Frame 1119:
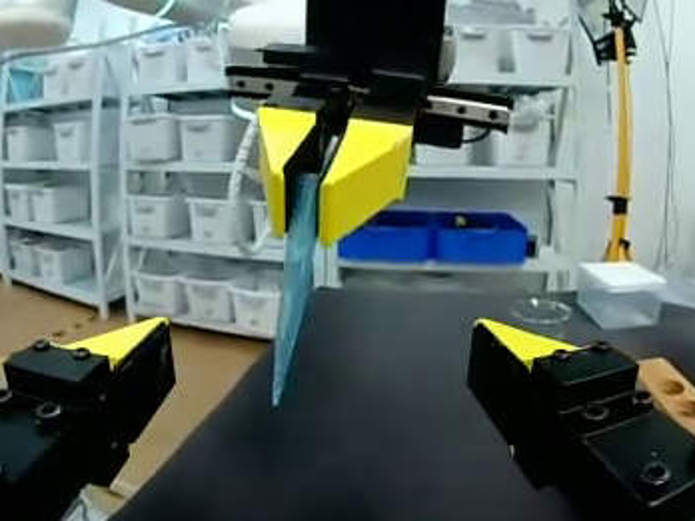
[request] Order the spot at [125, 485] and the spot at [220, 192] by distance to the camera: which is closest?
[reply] the spot at [125, 485]
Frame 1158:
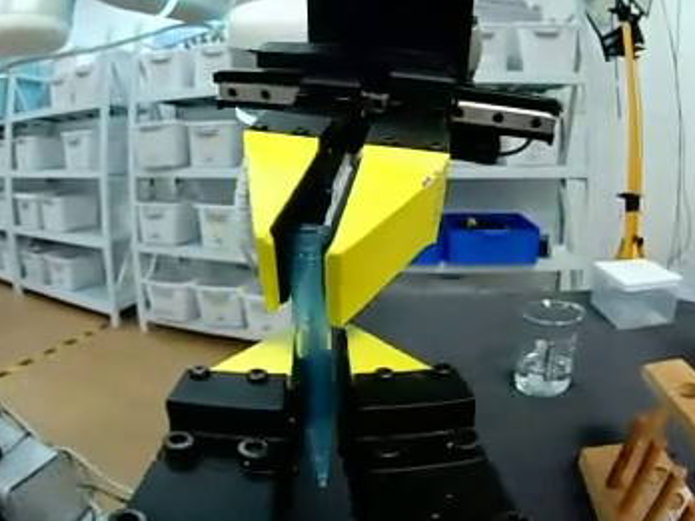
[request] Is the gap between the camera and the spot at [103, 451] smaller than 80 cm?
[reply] no
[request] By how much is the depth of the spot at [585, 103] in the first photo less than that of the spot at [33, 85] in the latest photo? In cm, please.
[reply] 43 cm
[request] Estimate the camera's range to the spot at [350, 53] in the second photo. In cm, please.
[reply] 14 cm
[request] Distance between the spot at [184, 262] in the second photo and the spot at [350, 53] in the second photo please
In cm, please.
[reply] 252 cm
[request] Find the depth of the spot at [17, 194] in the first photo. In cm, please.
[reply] 233 cm
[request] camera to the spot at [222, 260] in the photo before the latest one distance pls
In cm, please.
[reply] 238 cm
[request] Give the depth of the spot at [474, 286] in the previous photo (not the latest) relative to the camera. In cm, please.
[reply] 216 cm
